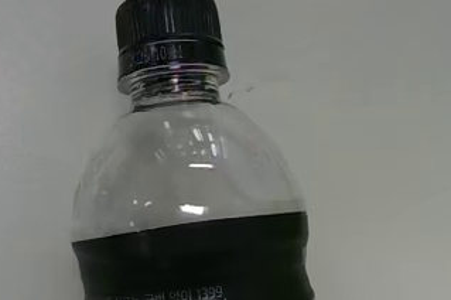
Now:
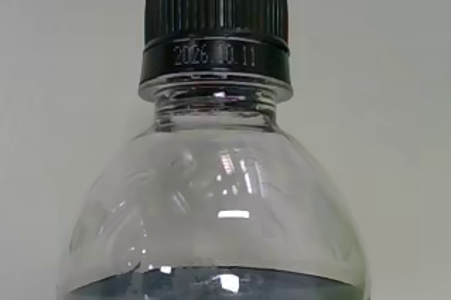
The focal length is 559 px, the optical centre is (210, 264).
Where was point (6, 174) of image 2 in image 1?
[99, 74]
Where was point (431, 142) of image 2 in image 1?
out of view
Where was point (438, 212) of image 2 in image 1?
out of view
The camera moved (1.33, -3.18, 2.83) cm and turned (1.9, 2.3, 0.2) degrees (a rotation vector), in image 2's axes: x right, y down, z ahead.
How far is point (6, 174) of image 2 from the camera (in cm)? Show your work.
Same point in image 1: (99, 74)
Lens distortion: small
With the camera's turn undone = (99, 74) rotated by (-1.9, -2.3, -0.2) degrees = (76, 93)
Shift in y = 93 - 174 = -81 px
Pixels from centre = 93 - 264 = -171 px
Depth = (focal length * move down - pixels from centre * move ahead) / shift = (559 * (-3.18) - (-171) * 2.83) / (-81) = (-1777.62 - (-483.93)) / (-81) = -1293.69 / (-81) = 16.0 cm
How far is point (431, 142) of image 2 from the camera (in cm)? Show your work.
Same point in image 1: out of view, so can't triangulate
Depth by eye: about 22.6 cm
